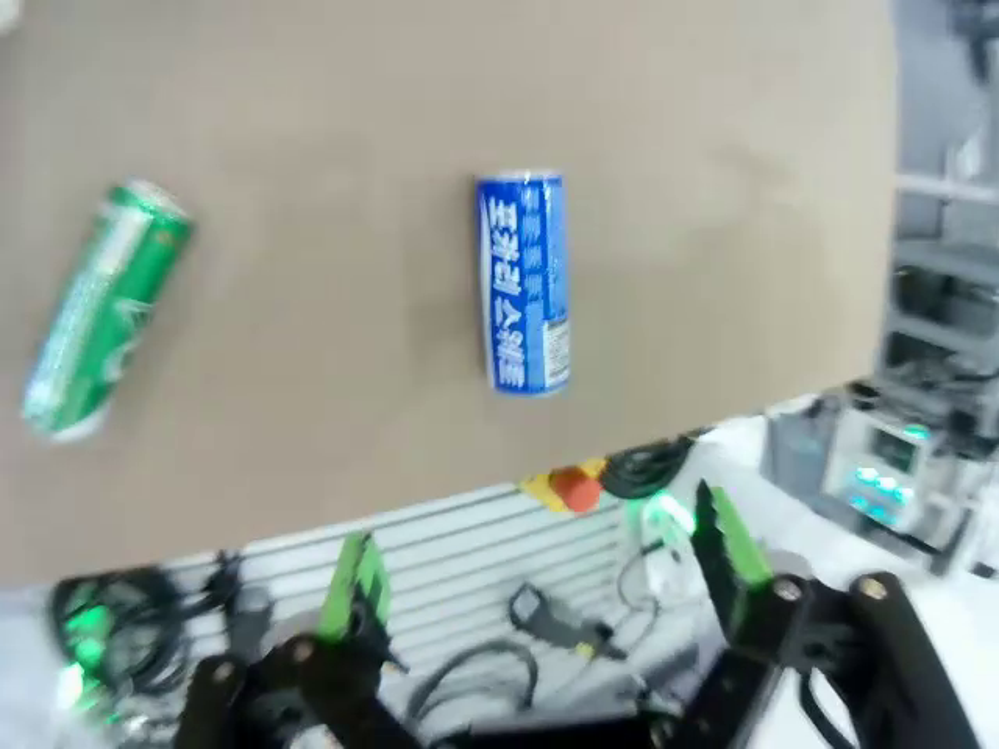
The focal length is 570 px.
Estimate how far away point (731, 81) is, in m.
0.390
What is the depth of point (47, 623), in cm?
36.0
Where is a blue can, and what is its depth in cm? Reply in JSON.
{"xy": [522, 281], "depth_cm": 31.7}
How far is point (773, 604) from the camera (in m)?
0.089
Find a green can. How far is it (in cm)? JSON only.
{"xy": [102, 309], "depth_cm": 22.2}
